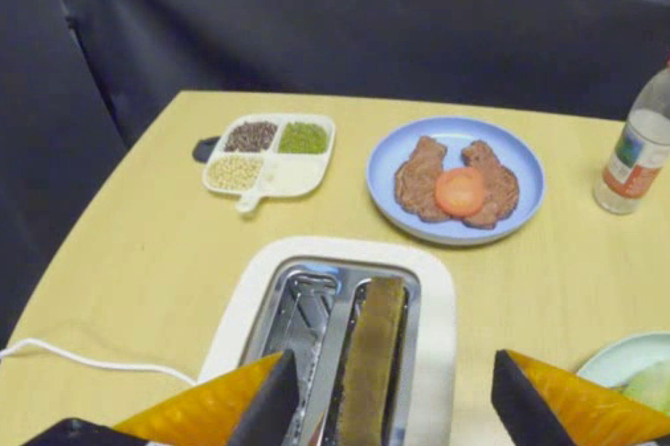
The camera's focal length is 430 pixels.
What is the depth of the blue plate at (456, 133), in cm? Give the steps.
Real span ≈ 20.8 cm
Edges: (367, 181), (543, 181)
Span in the image = 543 - 367 = 176 px
Depth = focal length * real span / span in the image = 430 * 20.8 / 176 = 50.8 cm
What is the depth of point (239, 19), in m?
0.638
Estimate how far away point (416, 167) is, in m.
0.504
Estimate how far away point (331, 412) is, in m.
0.161
